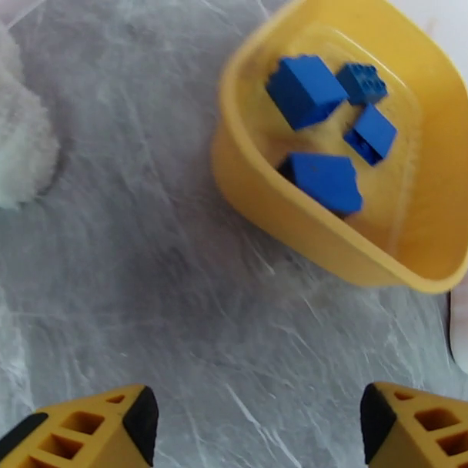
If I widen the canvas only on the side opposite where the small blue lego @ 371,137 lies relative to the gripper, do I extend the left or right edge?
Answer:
left
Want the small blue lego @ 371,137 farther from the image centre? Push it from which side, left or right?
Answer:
left
